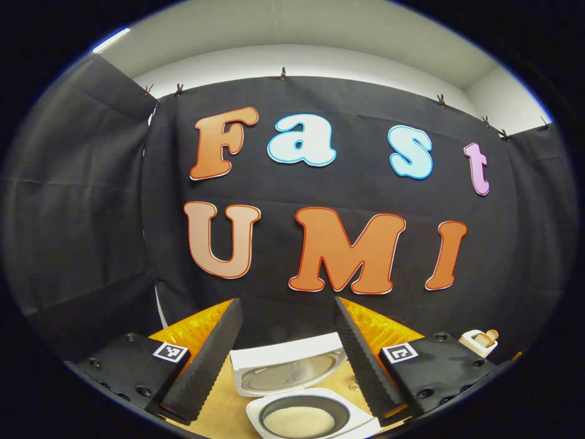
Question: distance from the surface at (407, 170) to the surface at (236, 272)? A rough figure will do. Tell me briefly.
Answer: 712 mm

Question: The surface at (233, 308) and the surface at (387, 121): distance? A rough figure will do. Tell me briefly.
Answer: approx 760 mm

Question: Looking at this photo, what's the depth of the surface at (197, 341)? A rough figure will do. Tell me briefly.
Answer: 76 mm from the camera.

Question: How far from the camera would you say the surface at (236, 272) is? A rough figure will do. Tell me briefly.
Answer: About 639 mm.

